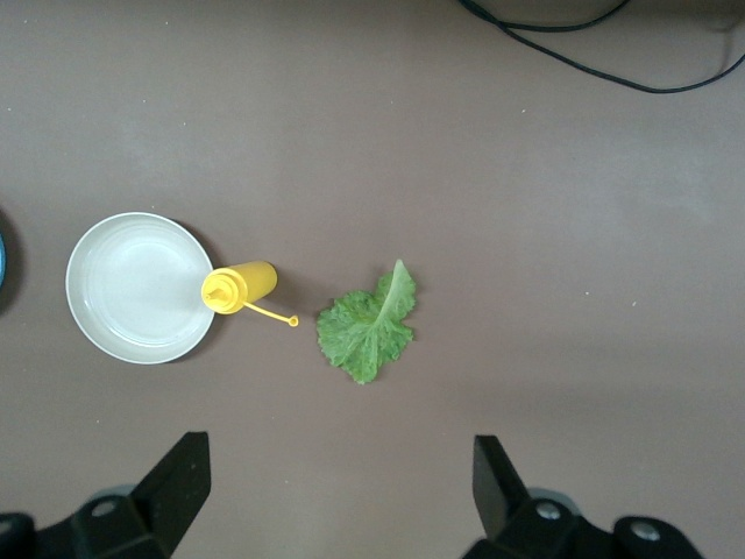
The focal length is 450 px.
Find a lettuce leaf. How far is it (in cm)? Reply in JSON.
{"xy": [371, 325], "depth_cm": 58.7}
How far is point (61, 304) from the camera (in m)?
0.609
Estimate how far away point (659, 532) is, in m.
0.094
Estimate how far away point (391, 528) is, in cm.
64.0
